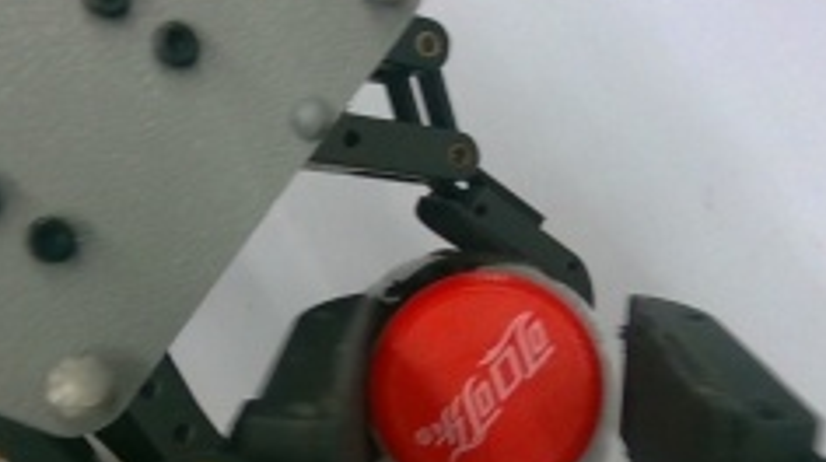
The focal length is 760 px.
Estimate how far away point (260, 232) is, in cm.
31.7
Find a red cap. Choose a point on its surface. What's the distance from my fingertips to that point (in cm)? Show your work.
Where the fingertips would meet: pixel (491, 369), depth ≈ 11.2 cm
Red cap: pixel (488, 365), depth ≈ 9.5 cm
Forward = object depth - fingertip depth = 9.5 - 11.2 = -1.7 cm
Right of the fingertips ≈ -0.2 cm
Down from the fingertips ≈ -0.2 cm
Total distance = √(forward² + right² + down²) = √((-1.7)² + (-0.2)² + (-0.2)²) = 1.7 cm
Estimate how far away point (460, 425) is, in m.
0.094
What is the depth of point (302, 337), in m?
0.094
